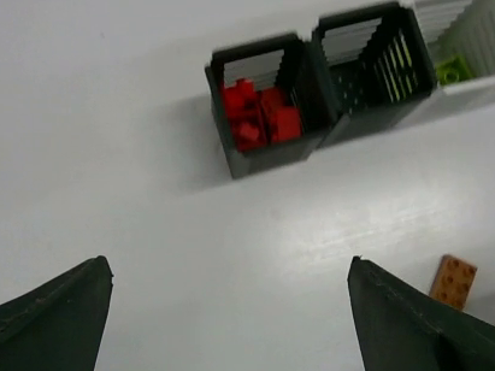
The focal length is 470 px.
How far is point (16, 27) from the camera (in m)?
0.46
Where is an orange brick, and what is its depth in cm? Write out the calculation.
Position in the image: (454, 278)
Opposite edges: (437, 275), (470, 288)
Apparent size = √((470 − 437)² + (288 − 275)²) = 35 px
Actual size ≈ 3.4 cm
Depth = focal length × actual size / apparent size = 470 × 3.4 / 35 = 45.7 cm
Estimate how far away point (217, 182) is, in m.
0.45
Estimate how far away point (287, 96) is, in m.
0.44
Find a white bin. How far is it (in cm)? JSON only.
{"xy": [470, 23], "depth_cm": 42.4}
